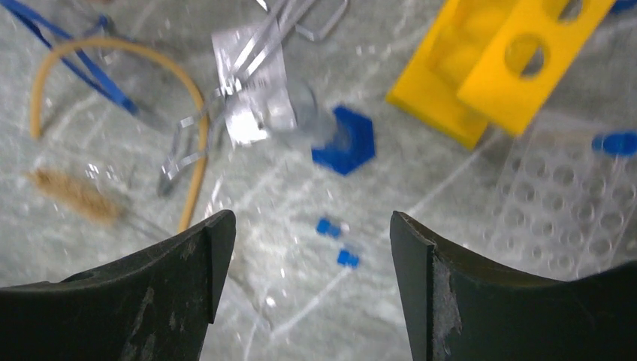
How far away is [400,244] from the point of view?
0.128 metres

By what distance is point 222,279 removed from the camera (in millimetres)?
137

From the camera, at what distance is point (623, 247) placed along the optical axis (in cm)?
24.1

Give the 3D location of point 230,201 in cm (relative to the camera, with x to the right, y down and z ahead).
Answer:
(-8.3, 2.0, 28.9)

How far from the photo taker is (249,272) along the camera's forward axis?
11.40 inches

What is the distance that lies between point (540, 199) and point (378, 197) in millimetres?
122

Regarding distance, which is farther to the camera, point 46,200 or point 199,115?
point 46,200

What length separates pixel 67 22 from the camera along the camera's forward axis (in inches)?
12.01

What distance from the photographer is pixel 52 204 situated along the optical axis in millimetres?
320

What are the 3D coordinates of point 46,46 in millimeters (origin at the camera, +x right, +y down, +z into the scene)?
(-257, -123, 299)

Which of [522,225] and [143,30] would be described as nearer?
[522,225]

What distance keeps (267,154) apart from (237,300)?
134 millimetres

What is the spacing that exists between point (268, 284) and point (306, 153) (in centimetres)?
12.1

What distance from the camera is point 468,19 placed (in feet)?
0.777

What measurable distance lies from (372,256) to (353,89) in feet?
0.455

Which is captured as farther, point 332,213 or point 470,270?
point 332,213

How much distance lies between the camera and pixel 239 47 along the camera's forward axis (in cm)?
27.9
